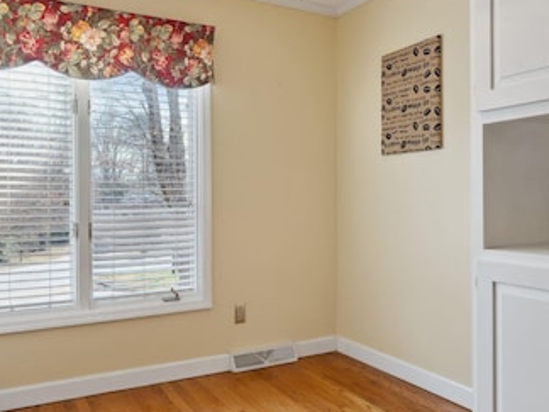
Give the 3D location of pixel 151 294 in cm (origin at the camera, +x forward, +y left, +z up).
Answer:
(337, 79, -56)

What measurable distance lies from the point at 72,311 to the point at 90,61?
147cm

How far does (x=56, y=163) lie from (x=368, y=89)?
2.10 meters

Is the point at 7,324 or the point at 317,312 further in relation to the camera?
the point at 317,312

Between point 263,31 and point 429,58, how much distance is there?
1200 mm

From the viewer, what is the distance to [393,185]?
346 centimetres

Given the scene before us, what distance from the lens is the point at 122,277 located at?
10.7 ft

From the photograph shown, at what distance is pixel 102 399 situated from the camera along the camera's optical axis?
3102mm

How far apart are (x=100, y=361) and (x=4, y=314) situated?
0.62 meters

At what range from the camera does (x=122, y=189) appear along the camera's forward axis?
3.26 meters

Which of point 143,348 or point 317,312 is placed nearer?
point 143,348

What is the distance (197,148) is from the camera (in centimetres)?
349

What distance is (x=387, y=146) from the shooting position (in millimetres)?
3482

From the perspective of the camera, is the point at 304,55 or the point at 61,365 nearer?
the point at 61,365

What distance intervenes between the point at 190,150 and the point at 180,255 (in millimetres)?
697

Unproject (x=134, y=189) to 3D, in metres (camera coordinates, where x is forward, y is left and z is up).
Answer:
(3.31, 0.88, 0.11)

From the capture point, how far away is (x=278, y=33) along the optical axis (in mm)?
3736

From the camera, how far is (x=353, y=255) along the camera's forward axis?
3867mm

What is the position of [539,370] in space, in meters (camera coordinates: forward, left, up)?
(1.81, -0.91, -0.57)

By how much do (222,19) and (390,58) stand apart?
1.15 meters

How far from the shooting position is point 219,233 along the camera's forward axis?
355 centimetres
